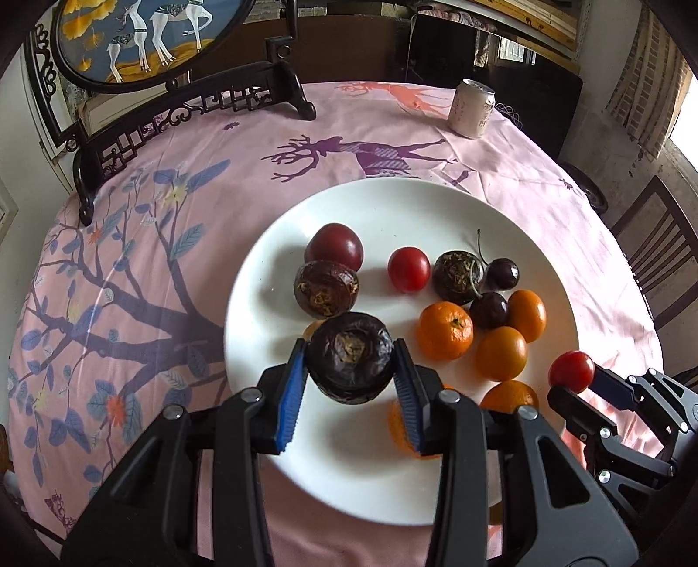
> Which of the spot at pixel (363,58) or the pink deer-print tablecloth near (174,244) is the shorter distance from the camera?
The pink deer-print tablecloth near (174,244)
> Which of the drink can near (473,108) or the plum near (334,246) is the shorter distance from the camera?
The plum
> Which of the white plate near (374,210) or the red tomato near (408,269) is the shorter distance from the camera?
The red tomato
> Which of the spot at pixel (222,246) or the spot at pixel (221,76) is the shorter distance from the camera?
The spot at pixel (222,246)
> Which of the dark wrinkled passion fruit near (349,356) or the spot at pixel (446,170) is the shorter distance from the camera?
The dark wrinkled passion fruit near (349,356)
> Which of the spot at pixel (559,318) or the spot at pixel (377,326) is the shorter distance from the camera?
The spot at pixel (377,326)
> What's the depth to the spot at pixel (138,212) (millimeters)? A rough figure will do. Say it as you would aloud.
Two hundred thirty-nine millimetres
